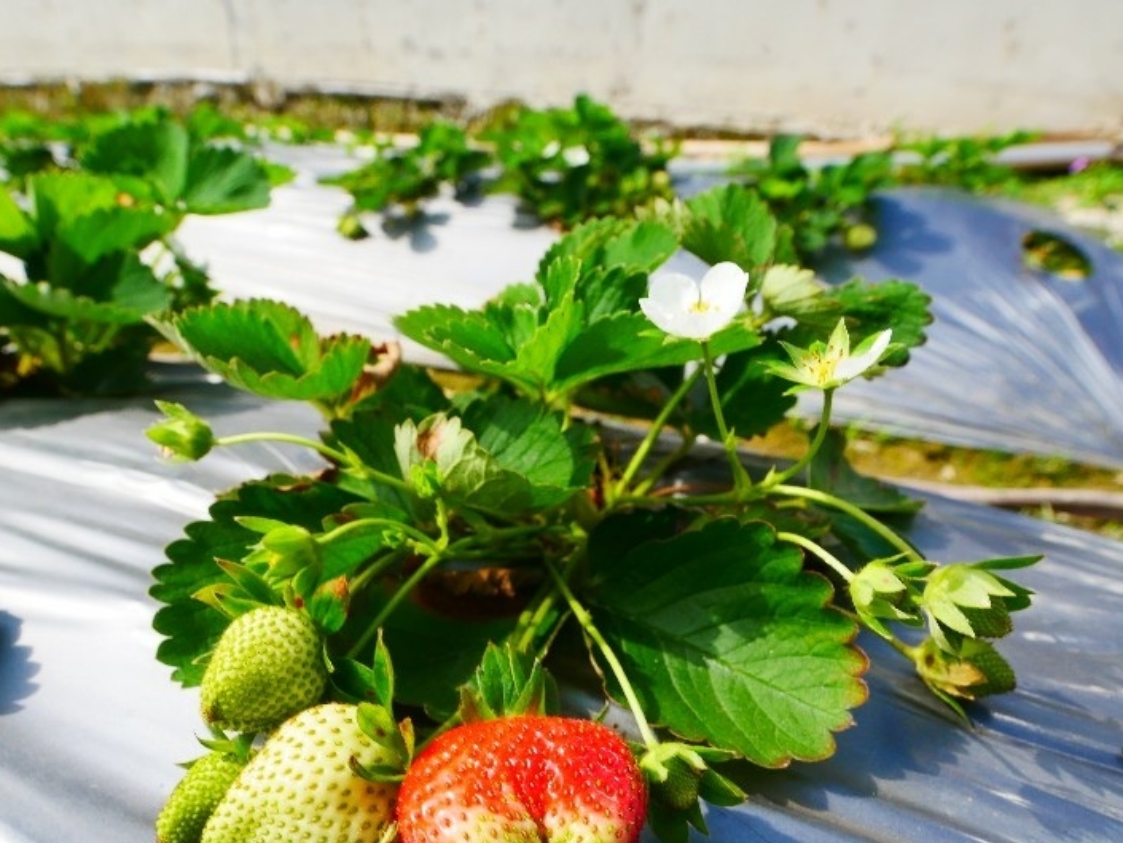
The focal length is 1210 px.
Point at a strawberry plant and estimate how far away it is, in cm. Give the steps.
Location: (569, 556)
Endpoints: (187, 684), (919, 340)
Apparent span = sqrt((919 - 187)^2 + (684 - 340)^2) = 809 px
Physical span: about 17.5 cm
Depth = focal length * physical span / apparent span = 1210 * 17.5 / 809 = 26.2 cm
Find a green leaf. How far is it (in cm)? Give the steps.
Location: (727, 638)
Endpoints: (593, 539), (848, 724)
Apparent span = sqrt((848 - 593)^2 + (724 - 539)^2) = 315 px
Physical span: about 6.7 cm
Depth = focal length * physical span / apparent span = 1210 * 6.7 / 315 = 25.7 cm
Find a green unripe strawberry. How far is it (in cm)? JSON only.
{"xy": [306, 815], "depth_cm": 21.2}
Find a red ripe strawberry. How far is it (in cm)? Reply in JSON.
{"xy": [526, 832], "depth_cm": 19.7}
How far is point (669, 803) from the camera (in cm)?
22.2
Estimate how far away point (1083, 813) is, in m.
0.256
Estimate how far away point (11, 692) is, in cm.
28.3
